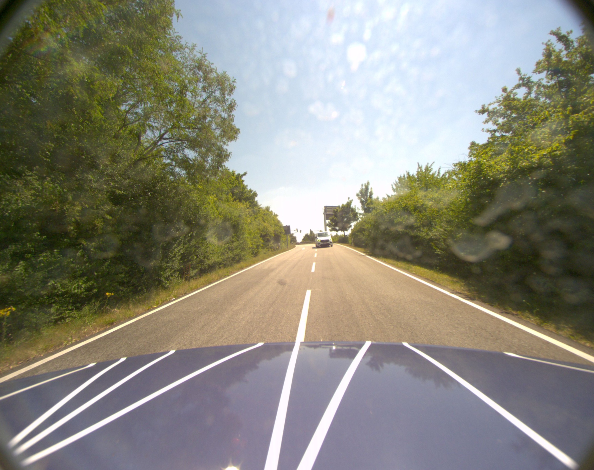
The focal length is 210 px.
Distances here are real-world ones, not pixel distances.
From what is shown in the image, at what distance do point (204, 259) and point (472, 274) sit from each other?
10749 mm

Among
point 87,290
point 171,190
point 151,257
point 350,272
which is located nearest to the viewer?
point 87,290

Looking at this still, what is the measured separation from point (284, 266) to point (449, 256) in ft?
25.3

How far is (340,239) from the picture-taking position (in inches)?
1523

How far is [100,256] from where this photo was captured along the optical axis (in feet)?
18.4

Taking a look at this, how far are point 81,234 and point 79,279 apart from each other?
41.8 inches

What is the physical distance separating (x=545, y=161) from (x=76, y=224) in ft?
33.5

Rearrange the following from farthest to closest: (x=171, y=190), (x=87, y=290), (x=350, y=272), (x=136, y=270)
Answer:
1. (x=350, y=272)
2. (x=171, y=190)
3. (x=136, y=270)
4. (x=87, y=290)

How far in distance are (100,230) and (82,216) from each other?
1.95ft

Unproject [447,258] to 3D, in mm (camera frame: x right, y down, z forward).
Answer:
(6503, 916, 9086)

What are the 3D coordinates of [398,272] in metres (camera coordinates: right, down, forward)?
(3.98, 1.41, 8.26)

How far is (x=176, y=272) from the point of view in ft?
23.4

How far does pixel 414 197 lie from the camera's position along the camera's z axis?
12.2m

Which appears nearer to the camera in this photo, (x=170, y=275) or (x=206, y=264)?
(x=170, y=275)

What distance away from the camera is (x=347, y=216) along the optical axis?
120 ft

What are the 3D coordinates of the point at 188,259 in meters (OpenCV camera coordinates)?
(-4.50, 0.93, 8.58)

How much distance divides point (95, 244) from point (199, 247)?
13.0 feet

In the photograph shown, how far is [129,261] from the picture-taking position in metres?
6.35

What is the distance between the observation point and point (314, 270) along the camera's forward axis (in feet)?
32.3

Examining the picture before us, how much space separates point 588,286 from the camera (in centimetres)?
467

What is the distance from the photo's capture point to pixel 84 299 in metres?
4.83

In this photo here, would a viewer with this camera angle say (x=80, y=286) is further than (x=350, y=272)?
No
